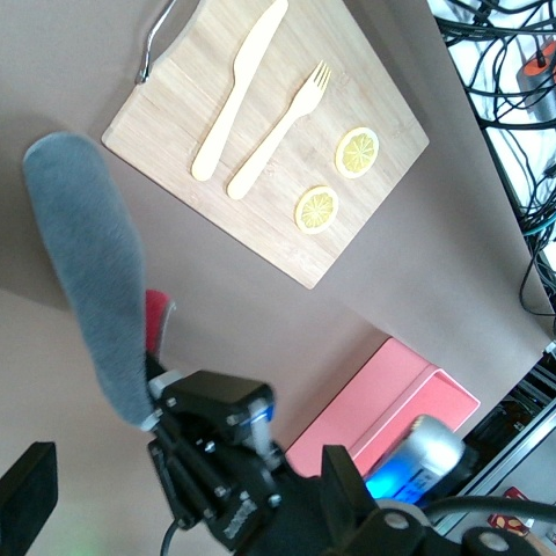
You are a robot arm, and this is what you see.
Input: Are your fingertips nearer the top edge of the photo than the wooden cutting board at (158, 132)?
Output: no
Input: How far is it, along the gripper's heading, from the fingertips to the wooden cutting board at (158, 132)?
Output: around 0.276 meters
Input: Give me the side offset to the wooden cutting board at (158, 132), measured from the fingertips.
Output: 0.048 meters to the left
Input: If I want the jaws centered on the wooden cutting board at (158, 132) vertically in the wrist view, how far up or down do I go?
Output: 0.181 meters up
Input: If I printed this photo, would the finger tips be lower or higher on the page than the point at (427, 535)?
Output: higher
